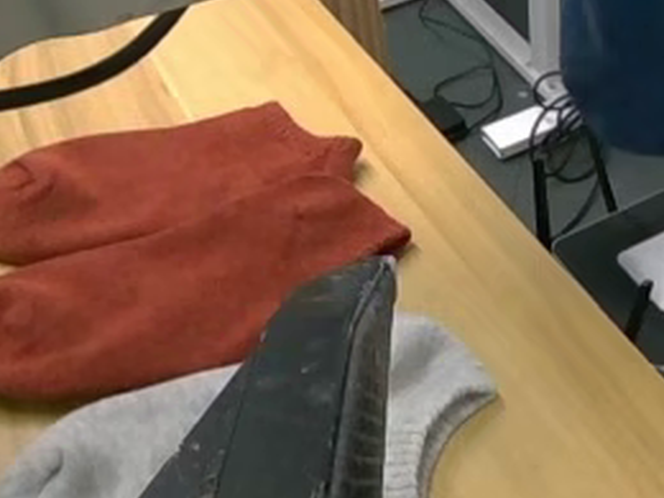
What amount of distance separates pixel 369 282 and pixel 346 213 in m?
0.37

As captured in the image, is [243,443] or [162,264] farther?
[162,264]

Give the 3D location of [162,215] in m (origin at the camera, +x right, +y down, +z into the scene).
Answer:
(-0.078, -0.016, 0.485)

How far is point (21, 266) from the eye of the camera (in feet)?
1.55

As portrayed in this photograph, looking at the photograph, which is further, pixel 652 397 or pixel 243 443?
pixel 652 397

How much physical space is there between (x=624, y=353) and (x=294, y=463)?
346mm

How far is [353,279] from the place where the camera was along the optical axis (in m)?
0.09

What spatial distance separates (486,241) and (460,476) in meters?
0.12

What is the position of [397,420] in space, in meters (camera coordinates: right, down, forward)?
(0.026, 0.065, 0.383)

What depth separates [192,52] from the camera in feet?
1.89

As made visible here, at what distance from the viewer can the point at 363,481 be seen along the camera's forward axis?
0.254 ft

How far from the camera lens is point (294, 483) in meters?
0.07

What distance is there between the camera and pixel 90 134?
0.52m

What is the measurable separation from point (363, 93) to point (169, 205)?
0.12m

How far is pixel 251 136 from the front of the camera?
0.52 metres

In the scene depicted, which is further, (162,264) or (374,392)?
(162,264)

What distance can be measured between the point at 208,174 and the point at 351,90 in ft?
0.30

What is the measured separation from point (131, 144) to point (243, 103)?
0.206ft

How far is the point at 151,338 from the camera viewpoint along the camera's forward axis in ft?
1.37

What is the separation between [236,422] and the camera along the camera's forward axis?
0.07 meters

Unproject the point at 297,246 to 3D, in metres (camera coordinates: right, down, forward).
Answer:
(-0.014, -0.001, 0.457)
